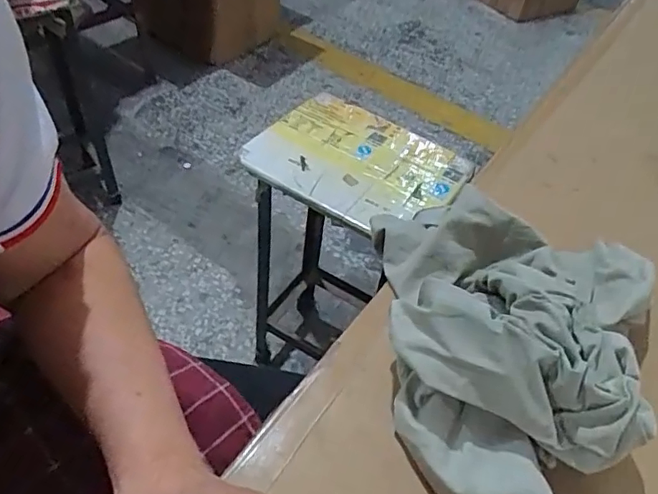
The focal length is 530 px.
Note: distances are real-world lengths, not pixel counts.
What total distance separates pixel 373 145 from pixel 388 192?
4.29 inches

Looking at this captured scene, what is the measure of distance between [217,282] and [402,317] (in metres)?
0.989

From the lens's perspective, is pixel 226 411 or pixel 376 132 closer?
pixel 226 411

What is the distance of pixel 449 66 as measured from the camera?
6.655 feet

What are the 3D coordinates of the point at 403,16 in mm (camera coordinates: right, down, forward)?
(296, -911, 2062)

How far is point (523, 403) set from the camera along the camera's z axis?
30.0cm

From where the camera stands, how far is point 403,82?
1.888 m

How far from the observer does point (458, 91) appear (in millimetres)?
2007

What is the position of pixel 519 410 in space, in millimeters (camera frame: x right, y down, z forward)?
(108, 93, 303)

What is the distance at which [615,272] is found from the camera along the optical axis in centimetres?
41.3

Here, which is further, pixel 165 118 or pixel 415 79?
pixel 415 79

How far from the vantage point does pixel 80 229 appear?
0.362 m

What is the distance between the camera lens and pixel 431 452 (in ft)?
1.068

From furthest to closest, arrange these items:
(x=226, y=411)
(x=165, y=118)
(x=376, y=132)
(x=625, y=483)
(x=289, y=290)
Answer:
(x=165, y=118) → (x=289, y=290) → (x=376, y=132) → (x=226, y=411) → (x=625, y=483)

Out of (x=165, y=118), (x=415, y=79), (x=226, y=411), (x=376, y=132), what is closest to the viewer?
(x=226, y=411)

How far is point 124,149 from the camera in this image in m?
1.524

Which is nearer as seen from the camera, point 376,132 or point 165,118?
point 376,132

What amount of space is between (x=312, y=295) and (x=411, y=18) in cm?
137.0

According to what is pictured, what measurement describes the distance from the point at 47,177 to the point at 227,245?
41.36 inches

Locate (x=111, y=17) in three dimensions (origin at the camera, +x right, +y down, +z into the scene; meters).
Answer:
(-0.657, -0.694, 1.603)

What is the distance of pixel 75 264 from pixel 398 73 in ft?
5.983

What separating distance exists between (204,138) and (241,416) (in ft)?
4.223

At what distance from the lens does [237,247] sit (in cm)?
133.5
